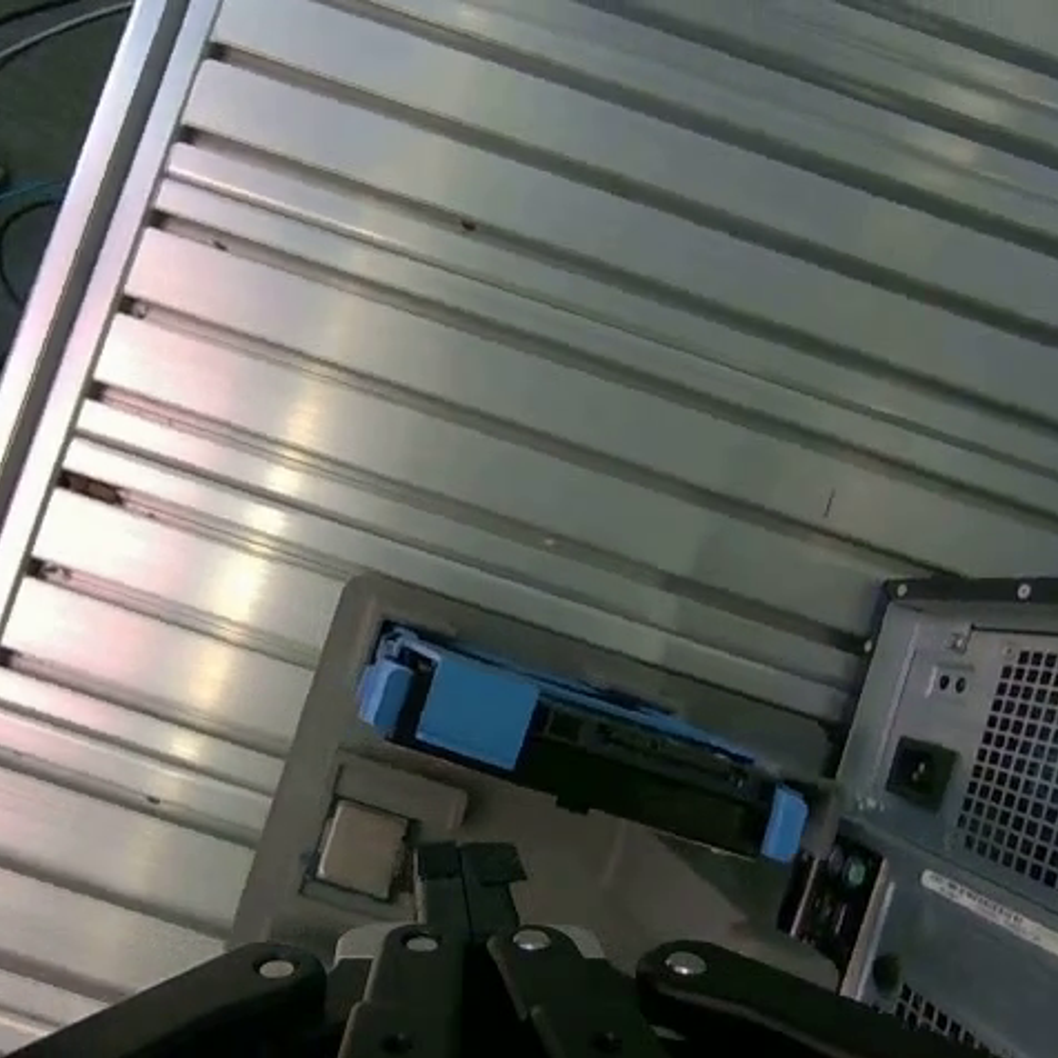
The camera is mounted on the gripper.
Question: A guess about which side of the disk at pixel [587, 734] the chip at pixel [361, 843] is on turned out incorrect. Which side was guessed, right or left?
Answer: right

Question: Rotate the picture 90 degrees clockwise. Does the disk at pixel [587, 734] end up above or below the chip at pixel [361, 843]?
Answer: below

